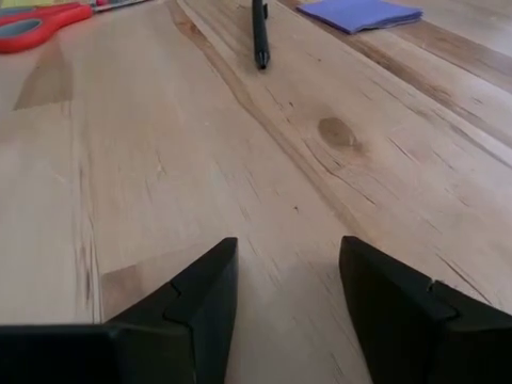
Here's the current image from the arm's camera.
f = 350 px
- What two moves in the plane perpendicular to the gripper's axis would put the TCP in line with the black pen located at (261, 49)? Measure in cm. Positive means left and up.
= [1.2, 6.4]
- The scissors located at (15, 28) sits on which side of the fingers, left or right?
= left
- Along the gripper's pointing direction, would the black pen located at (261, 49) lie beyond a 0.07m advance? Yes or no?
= yes
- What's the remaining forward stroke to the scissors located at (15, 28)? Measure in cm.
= 18.4
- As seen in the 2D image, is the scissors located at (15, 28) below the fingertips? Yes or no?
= no
